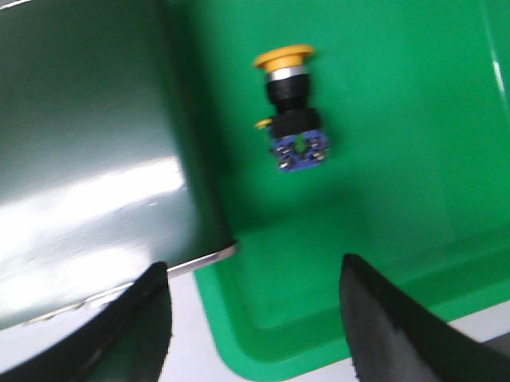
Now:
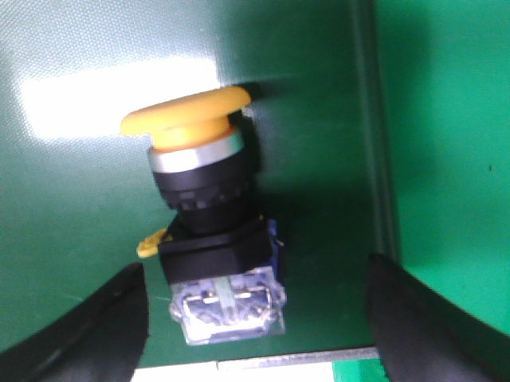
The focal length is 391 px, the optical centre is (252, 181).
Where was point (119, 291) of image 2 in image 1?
on the gripper
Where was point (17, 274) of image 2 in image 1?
out of view
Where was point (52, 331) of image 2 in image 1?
on the gripper
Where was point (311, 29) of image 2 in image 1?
[109, 38]
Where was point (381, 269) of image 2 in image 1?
on the gripper
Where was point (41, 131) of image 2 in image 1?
out of view
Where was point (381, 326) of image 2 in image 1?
on the gripper
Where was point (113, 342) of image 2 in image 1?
on the gripper
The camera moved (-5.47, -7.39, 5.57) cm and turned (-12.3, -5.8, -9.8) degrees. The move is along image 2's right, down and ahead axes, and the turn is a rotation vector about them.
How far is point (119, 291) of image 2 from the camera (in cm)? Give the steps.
Same point in image 1: it moves with the camera, so can't triangulate
Estimated depth ≈ 9.4 cm
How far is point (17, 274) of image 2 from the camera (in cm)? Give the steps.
Same point in image 1: out of view, so can't triangulate
Estimated depth ≈ 15.7 cm
